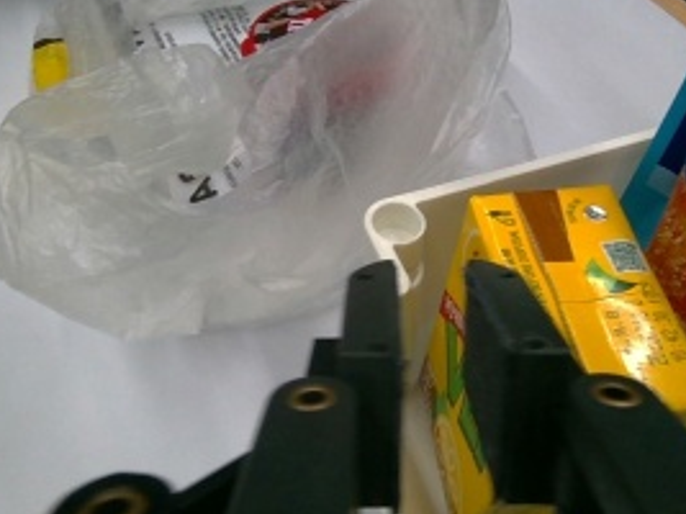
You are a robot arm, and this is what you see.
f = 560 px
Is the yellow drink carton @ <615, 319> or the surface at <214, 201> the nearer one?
the yellow drink carton @ <615, 319>
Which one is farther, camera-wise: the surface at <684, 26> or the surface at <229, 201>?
the surface at <684, 26>
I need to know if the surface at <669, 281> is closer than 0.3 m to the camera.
yes
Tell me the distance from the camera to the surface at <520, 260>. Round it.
approx. 0.13 m
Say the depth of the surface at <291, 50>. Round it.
approx. 0.15 m
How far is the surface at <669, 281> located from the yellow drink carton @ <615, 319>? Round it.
approx. 0.05 m
